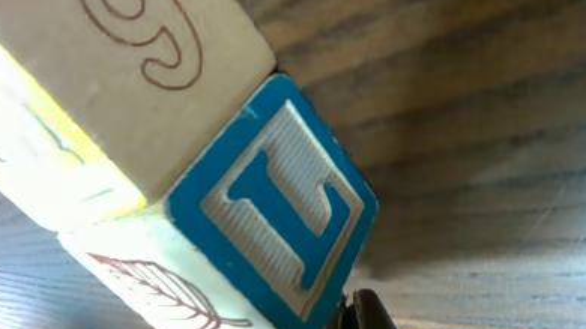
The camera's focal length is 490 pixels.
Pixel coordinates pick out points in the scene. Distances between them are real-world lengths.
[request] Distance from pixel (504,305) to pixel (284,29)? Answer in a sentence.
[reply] The 3D distance between pixel (284,29) and pixel (504,305) comes to 6.6 cm.
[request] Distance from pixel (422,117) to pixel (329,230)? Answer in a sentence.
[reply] The 3D distance between pixel (329,230) and pixel (422,117) comes to 2.3 cm.
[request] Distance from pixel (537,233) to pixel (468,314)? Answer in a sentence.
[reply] The 3D distance between pixel (468,314) and pixel (537,233) comes to 3.1 cm.
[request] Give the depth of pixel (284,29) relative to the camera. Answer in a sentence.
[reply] Pixel (284,29) lies at roughly 7.1 cm from the camera.
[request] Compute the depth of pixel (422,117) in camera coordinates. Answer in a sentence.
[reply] The camera depth at pixel (422,117) is 7.1 cm.
